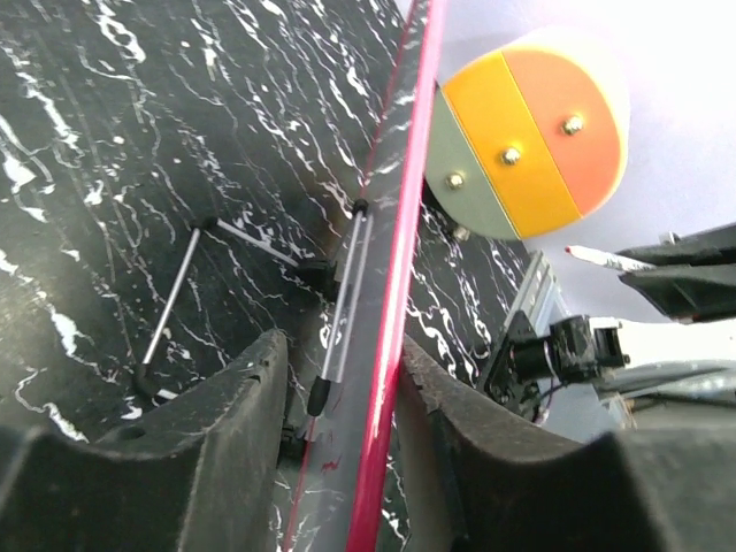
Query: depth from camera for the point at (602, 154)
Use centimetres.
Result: 57 centimetres
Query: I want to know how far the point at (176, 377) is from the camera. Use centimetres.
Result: 35 centimetres
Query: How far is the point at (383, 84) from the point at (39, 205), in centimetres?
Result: 51 centimetres
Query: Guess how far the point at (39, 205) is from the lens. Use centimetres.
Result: 32 centimetres
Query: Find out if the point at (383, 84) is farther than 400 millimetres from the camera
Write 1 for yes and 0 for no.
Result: 1
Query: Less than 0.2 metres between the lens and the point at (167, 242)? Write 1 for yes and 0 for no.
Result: 0
